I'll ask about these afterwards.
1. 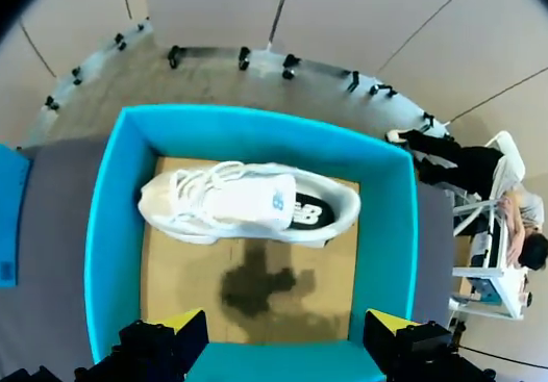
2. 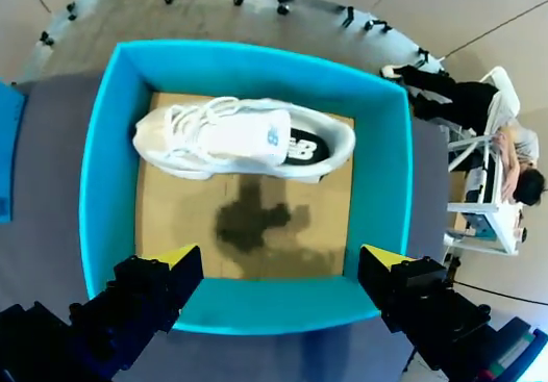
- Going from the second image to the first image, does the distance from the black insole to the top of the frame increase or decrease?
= increase
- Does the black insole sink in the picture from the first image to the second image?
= no
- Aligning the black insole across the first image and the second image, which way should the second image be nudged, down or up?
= down
